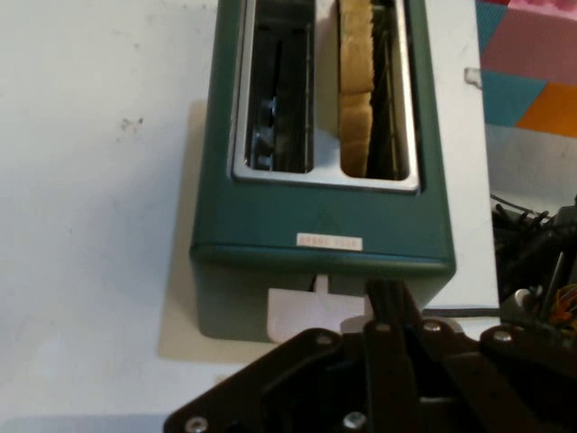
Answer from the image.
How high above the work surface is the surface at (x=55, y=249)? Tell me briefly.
Measured up from the work surface, the surface at (x=55, y=249) is at 0.0 centimeters.

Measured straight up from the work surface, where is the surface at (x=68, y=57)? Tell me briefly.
The surface at (x=68, y=57) is 0.0 centimeters above the work surface.

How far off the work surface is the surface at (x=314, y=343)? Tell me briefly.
Relative to the work surface, the height of the surface at (x=314, y=343) is 25.1 centimeters.

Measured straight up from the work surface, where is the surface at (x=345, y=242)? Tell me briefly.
Measured up from the work surface, the surface at (x=345, y=242) is at 15.7 centimeters.

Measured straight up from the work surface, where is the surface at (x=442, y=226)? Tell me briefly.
Measured up from the work surface, the surface at (x=442, y=226) is at 15.6 centimeters.

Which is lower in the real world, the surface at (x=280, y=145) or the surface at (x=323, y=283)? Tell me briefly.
The one that's lower is the surface at (x=280, y=145).

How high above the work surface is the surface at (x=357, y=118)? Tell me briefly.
Measured up from the work surface, the surface at (x=357, y=118) is at 17.1 centimeters.

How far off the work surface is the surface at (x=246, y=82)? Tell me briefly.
Relative to the work surface, the height of the surface at (x=246, y=82) is 15.6 centimeters.

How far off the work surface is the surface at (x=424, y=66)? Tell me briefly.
Measured up from the work surface, the surface at (x=424, y=66) is at 15.5 centimeters.

